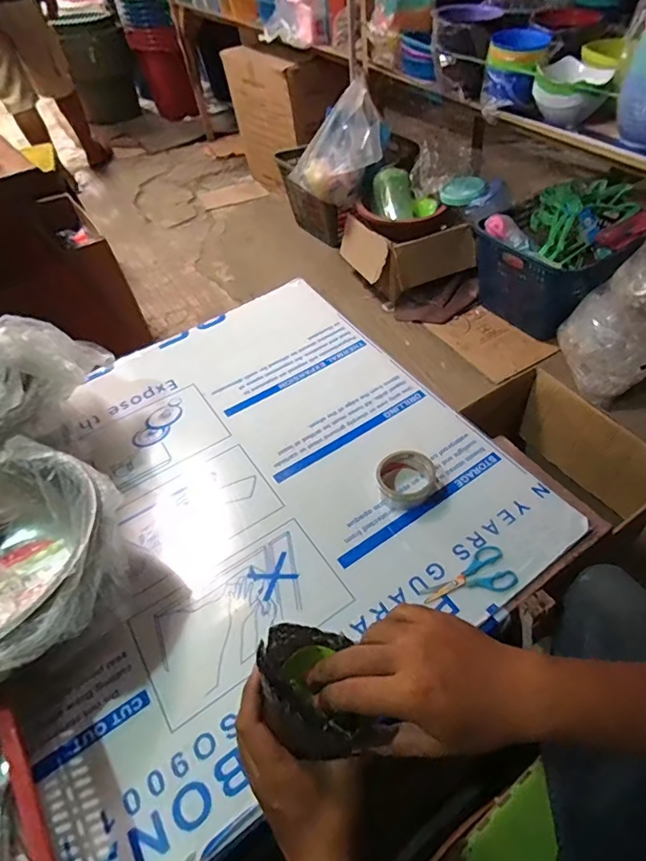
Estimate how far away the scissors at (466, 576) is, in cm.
64.2
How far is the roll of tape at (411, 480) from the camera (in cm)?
73.4
